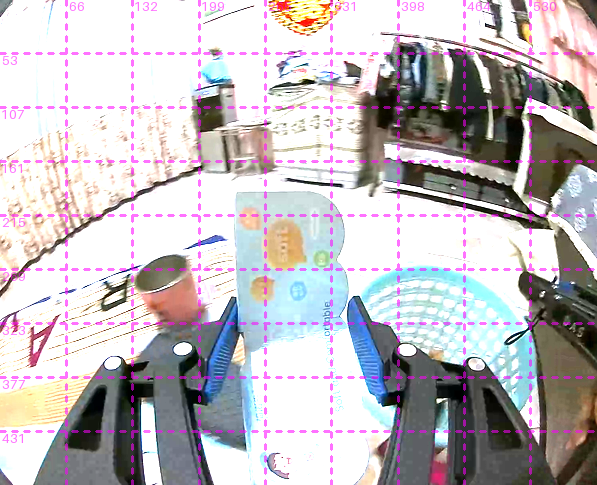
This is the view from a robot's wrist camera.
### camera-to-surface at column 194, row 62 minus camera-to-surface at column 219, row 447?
205.4 centimeters.

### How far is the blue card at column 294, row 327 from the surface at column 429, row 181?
200.9 centimeters.

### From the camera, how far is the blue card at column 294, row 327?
11.1 centimeters.

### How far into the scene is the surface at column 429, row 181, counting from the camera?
173.9 centimeters.

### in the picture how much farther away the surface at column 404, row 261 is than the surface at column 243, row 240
104.5 centimeters.

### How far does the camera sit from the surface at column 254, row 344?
10.9 centimeters.

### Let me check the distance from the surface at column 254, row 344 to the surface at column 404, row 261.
117.8 centimeters.

